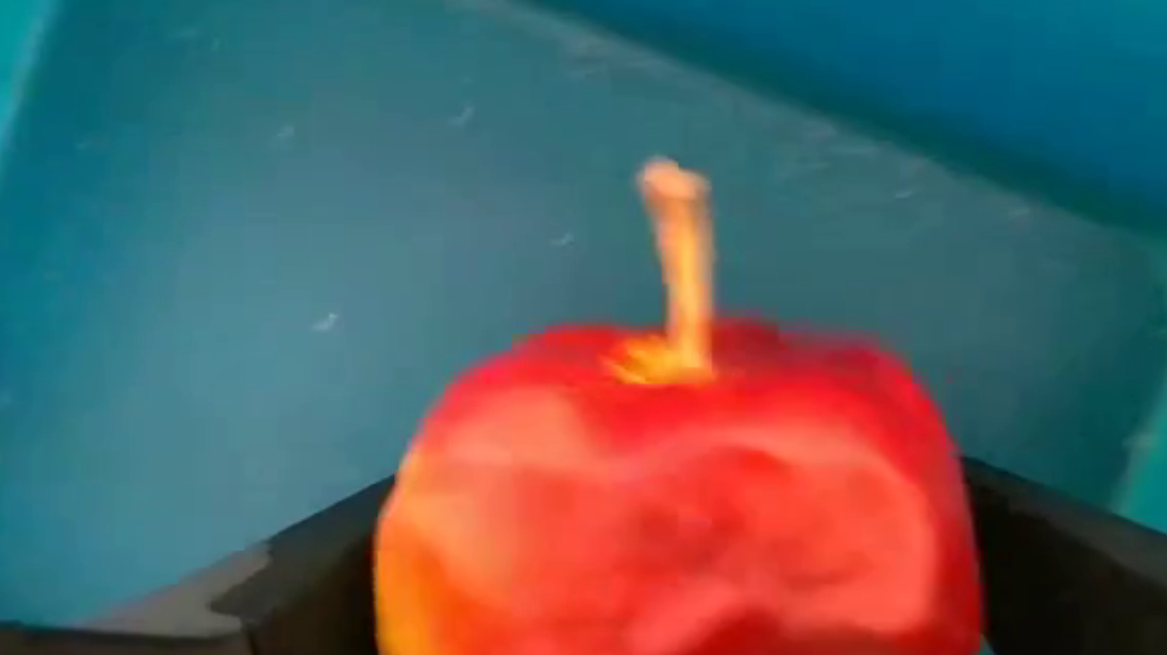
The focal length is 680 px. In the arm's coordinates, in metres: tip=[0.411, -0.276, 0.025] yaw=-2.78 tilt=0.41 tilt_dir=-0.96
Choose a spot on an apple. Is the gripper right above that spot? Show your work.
Apple: at (677, 537)
Spot straight below the gripper: (706, 477)
Gap right in the picture ≈ -0.002 m
Gap up in the picture ≈ 0.000 m
Picture right, in the arm's axes = (cos(yaw), sin(yaw)) = (cos(-2.78), sin(-2.78)) = (-0.935, -0.354)
Picture up, in the arm's axes = (-sin(yaw), cos(yaw)) = (0.354, -0.935)
Move = gap right * picture right + gap up * picture up = -0.002 * (-0.935, -0.354) + 0.000 * (0.354, -0.935) = (0.002, 0.001) m
Goal = tip + move = (0.411, -0.276) + (0.002, 0.001) = (0.413, -0.275) m
Length of the move = sqrt(0.002^2 + 0.001^2) = 0.002 m
Lined up (within 0.02 m)? 0.002 < 0.02, so yes
